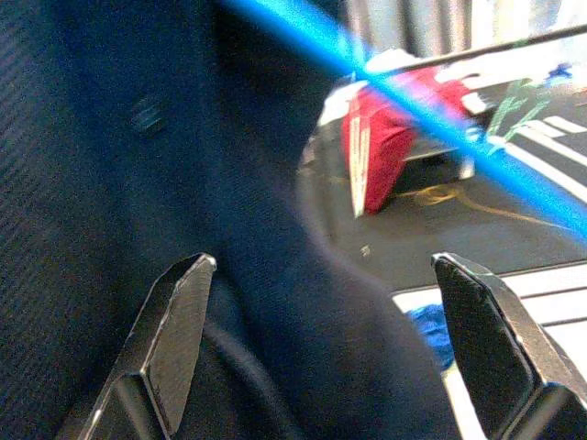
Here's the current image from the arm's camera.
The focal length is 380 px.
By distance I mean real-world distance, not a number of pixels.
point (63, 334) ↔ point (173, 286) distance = 2 cm
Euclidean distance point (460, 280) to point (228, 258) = 6 cm
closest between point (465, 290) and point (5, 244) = point (5, 244)
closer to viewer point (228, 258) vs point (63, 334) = point (63, 334)
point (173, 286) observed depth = 8 cm
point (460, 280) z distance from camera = 9 cm
